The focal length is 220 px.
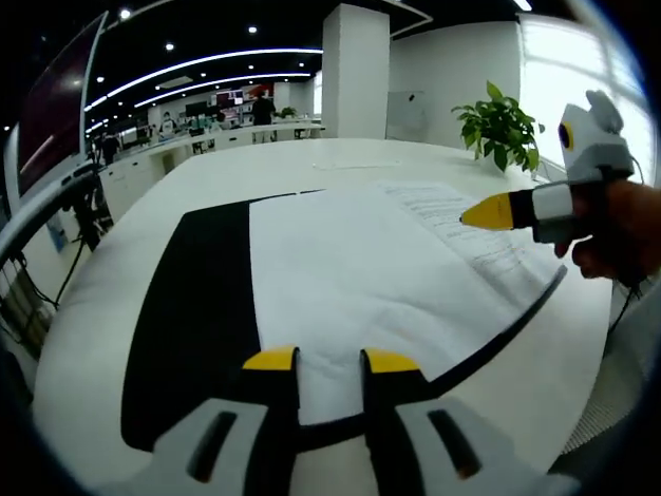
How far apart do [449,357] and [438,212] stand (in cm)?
20.8

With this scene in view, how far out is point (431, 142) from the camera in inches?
108.60

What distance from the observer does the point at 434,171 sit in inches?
20.62

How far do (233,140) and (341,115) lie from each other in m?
1.37

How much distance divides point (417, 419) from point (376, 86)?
10.563ft

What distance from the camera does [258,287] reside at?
16.7 centimetres

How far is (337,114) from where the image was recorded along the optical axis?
2.44m

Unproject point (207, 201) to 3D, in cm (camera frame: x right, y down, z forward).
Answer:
(-20.9, -8.0, 33.0)

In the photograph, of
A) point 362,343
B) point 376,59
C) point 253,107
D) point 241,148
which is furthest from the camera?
point 253,107

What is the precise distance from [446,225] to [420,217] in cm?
3.3

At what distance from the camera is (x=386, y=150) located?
75.5 centimetres

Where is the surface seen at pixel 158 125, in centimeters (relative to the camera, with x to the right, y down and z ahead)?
(-443.2, -317.1, 376.1)

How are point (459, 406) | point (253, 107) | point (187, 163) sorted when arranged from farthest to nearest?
1. point (253, 107)
2. point (187, 163)
3. point (459, 406)

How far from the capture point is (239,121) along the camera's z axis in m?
3.80

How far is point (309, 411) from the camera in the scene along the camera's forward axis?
91mm

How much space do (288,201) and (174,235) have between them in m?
0.17

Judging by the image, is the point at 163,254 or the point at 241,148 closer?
the point at 163,254

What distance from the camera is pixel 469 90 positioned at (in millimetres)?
1845

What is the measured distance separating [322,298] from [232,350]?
0.242ft

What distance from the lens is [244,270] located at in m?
0.18

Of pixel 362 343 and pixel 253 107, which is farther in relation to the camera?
pixel 253 107

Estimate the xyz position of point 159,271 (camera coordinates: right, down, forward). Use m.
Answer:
(-0.175, 0.025, 0.178)
